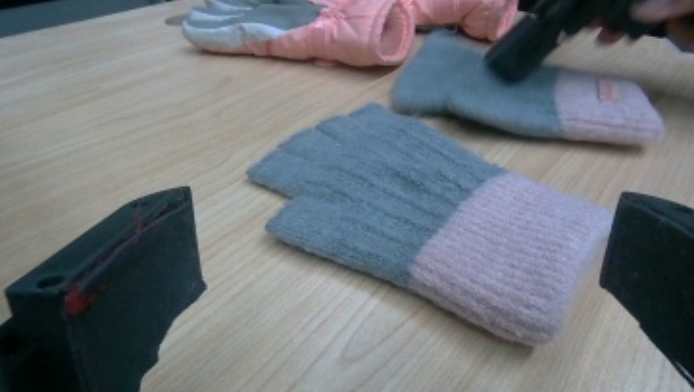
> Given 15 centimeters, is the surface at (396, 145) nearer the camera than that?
No.
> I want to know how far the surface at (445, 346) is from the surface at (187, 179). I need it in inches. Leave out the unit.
5.9
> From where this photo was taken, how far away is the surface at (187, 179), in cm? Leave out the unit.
21.6
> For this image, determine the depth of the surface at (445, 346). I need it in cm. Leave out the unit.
13.8
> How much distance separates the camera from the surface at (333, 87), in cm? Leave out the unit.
30.1
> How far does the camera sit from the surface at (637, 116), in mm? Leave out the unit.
225
